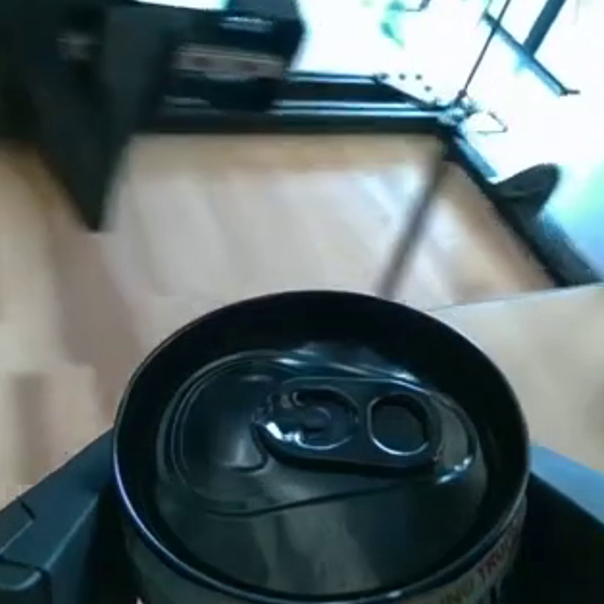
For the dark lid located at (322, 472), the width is four centimetres.
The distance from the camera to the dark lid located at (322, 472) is eight centimetres.
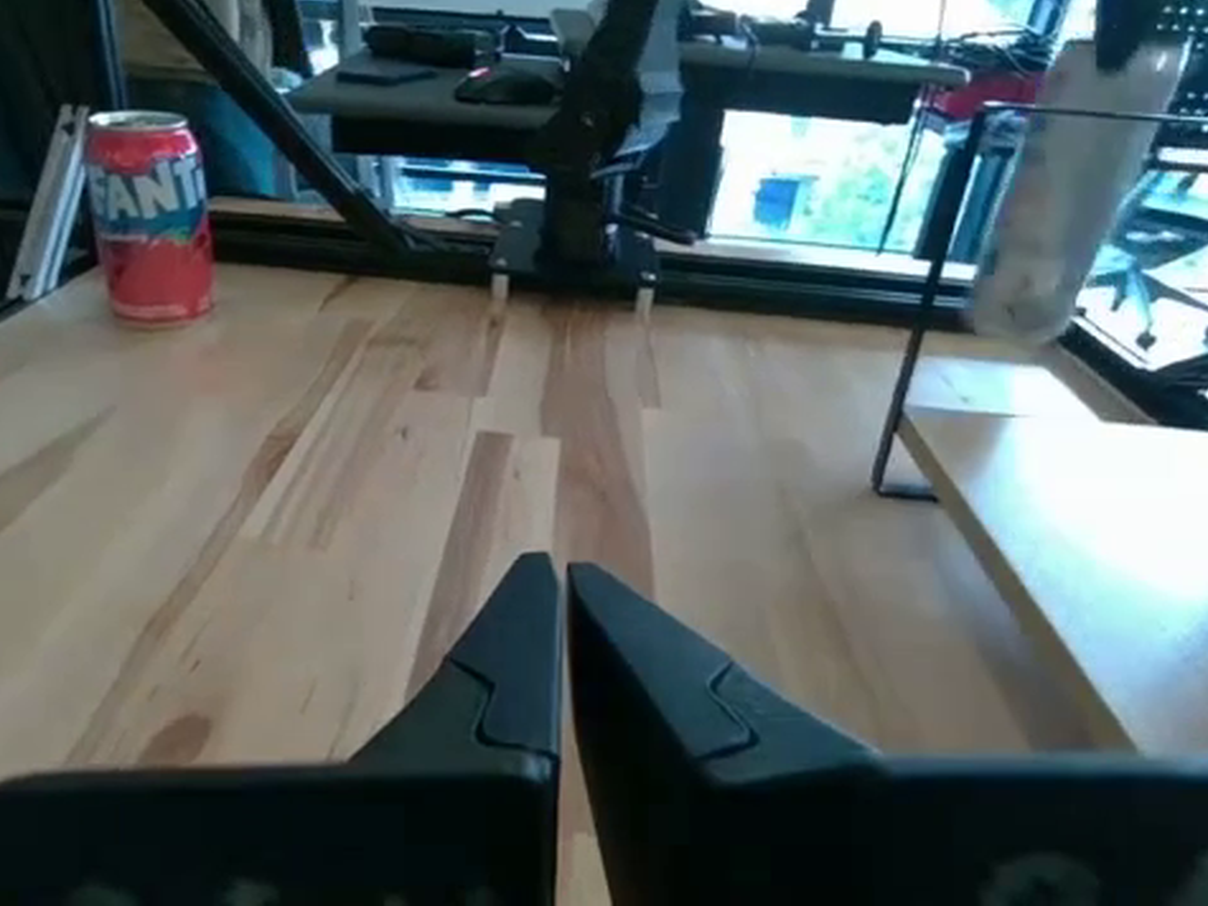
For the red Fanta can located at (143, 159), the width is six centimetres.
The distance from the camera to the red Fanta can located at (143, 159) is forty-seven centimetres.
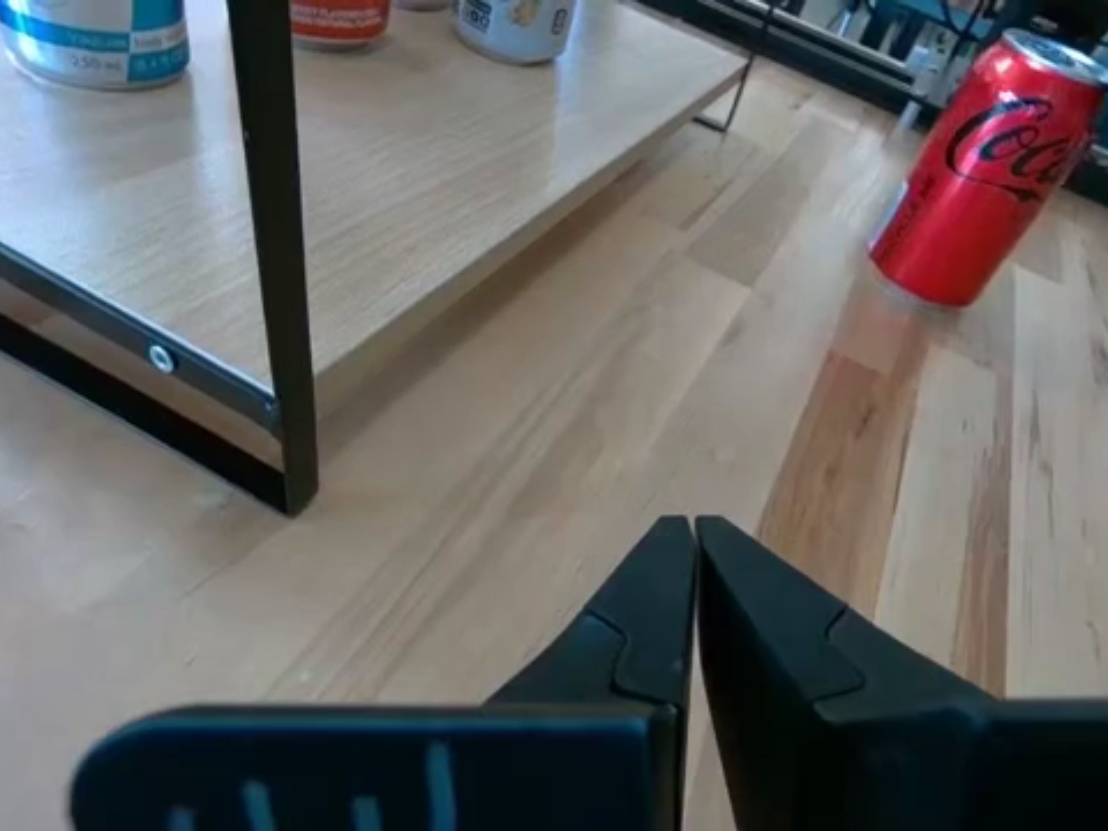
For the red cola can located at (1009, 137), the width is six centimetres.
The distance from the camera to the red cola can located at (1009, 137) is thirty-four centimetres.
